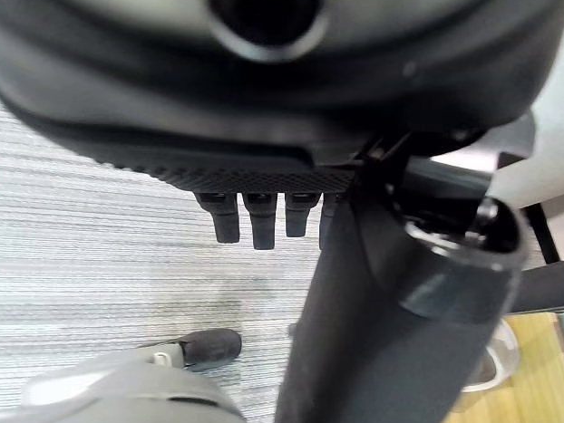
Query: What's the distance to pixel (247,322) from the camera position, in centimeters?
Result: 55.9
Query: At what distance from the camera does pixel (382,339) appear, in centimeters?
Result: 6.2
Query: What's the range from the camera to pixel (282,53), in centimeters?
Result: 4.9
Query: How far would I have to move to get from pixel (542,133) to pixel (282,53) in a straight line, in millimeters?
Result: 607
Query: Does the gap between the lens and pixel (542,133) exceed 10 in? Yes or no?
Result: Yes.
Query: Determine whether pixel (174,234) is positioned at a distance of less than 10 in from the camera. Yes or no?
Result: No.
